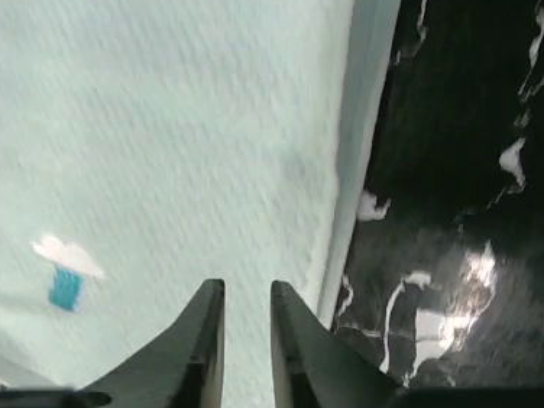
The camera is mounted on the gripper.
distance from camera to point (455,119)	16 cm.
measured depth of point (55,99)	22 cm.
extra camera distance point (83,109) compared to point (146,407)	14 cm.
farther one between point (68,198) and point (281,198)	Point (68,198).
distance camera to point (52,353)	26 cm.
